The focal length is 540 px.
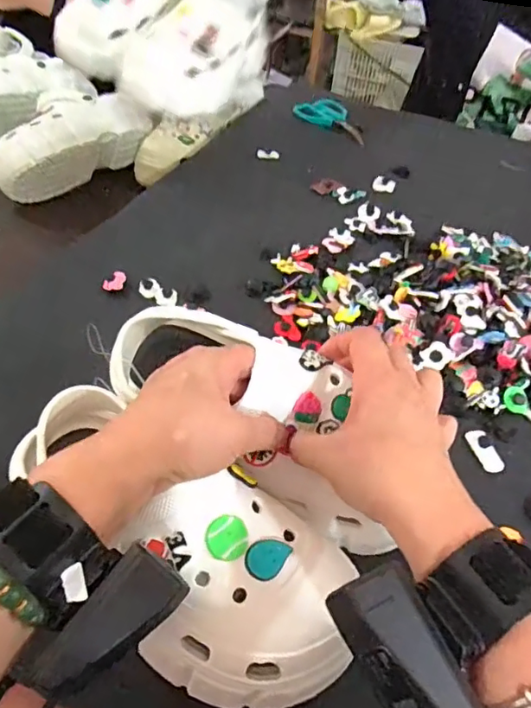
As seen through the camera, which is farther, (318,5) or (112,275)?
(318,5)

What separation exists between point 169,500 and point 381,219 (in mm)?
520

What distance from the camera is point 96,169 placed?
0.938 metres

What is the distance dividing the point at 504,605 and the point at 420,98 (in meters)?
1.052

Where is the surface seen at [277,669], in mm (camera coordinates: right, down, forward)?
(6, 166, 280)

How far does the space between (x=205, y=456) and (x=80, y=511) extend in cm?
6.9

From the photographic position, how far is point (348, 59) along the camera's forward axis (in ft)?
8.033

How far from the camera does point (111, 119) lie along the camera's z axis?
86.4 cm

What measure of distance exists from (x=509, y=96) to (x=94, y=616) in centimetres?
105.1

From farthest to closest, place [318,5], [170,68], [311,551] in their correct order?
[318,5]
[170,68]
[311,551]

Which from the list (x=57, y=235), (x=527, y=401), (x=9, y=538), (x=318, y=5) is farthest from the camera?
(x=318, y=5)

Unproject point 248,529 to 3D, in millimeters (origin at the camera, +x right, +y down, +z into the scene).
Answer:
(-10, 100, 306)

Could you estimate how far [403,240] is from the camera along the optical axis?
67.6cm

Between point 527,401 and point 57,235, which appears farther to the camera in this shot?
point 57,235

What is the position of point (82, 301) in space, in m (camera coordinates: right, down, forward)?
(-0.191, -0.054, 0.568)

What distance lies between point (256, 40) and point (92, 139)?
28.6 centimetres

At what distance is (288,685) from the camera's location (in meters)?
0.283

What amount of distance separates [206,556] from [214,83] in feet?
1.988

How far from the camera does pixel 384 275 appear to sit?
61.5 cm

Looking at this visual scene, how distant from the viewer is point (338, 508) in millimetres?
347

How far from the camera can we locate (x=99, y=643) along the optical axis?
23.7 cm

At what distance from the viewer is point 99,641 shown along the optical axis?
23.7 centimetres

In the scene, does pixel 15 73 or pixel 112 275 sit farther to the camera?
pixel 15 73
